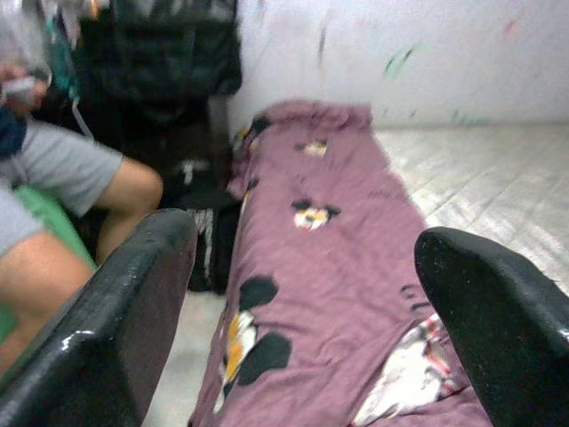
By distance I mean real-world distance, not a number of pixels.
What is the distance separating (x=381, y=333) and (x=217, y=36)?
2.923ft

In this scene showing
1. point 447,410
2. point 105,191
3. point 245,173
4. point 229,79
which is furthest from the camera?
point 245,173

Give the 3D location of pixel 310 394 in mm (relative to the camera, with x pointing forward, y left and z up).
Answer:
(441, -30, -223)

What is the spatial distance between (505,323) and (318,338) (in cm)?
50.1

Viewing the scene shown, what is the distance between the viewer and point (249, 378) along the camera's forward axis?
1.679 ft

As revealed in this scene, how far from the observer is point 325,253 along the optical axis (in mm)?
747

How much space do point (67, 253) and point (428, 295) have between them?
0.684 metres

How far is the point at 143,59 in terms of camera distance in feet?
3.277

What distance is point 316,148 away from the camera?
50.21 inches

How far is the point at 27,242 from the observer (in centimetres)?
59.2

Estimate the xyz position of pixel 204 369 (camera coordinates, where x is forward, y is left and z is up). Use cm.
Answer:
(98.3, 22.6, -42.9)

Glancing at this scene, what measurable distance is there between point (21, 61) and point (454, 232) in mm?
1469

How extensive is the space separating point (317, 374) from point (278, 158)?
0.832 meters

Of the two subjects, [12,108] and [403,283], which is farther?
[12,108]

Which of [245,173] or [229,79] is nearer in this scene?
[229,79]

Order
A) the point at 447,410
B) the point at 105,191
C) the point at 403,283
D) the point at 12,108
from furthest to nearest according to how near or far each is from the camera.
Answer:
the point at 105,191, the point at 12,108, the point at 403,283, the point at 447,410

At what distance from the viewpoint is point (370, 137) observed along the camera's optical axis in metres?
1.350

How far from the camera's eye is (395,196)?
3.119 ft

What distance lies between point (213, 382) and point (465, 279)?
2.792 feet

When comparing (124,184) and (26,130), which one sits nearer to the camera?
(26,130)

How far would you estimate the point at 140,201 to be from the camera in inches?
37.71

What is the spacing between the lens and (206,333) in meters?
1.092

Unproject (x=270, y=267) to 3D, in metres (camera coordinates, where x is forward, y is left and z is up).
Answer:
(0.713, 0.031, -0.107)
